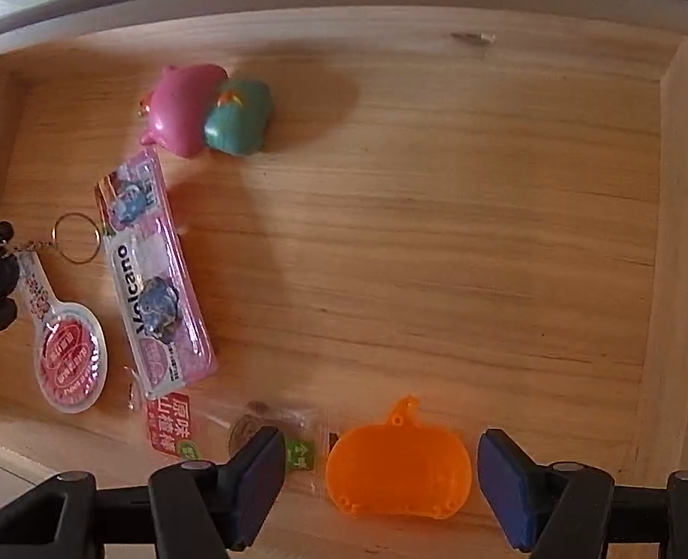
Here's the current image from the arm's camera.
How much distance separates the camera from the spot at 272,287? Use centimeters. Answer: 28.7
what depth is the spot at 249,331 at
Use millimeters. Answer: 288
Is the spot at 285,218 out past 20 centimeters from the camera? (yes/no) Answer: yes
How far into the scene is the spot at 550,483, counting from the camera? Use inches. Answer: 3.6
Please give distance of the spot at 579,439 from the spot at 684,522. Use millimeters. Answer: 191
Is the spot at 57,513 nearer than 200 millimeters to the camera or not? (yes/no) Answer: yes
